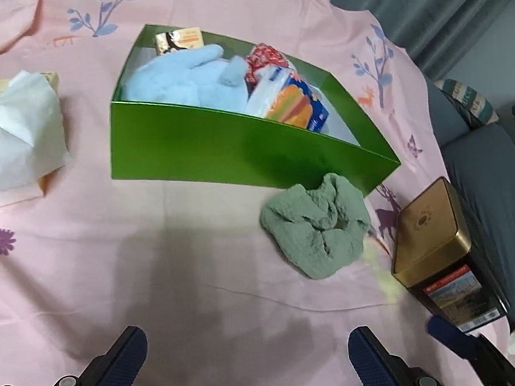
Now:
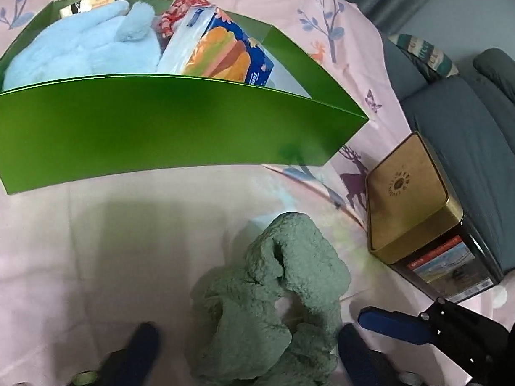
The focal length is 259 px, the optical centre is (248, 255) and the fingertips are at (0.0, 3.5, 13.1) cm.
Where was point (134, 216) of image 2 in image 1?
[215, 215]
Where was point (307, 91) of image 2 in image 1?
[355, 138]
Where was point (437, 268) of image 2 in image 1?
[449, 294]
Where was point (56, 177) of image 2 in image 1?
[156, 174]
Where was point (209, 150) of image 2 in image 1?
[275, 176]
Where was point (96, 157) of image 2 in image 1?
[191, 166]
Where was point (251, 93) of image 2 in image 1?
[311, 138]
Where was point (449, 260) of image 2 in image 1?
[459, 288]
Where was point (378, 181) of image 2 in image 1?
[407, 217]
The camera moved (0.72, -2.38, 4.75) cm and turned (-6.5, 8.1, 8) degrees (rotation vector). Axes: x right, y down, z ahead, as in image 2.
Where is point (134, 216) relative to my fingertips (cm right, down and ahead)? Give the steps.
Match in image 1: (215, 215)
Lens distortion: too large to triangulate
Estimated depth ≈ 13.5 cm
Right of the camera ≈ -6.4 cm
Down from the camera ≈ -2.2 cm
Offset = (right, down, depth) − fingertips = (-6.4, -2.2, 13.5) − (0.0, 3.5, 13.1) = (-6.4, -5.7, 0.4) cm
Between the fingers? no
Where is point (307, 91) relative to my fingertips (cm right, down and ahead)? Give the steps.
Match in image 1: (355, 138)
Lens distortion: too large to triangulate
Estimated depth ≈ 22.8 cm
Right of the camera ≈ 6.1 cm
Down from the camera ≈ -17.1 cm
Offset = (right, down, depth) − fingertips = (6.1, -17.1, 22.8) − (0.0, 3.5, 13.1) = (6.1, -20.6, 9.7) cm
Between the fingers? no
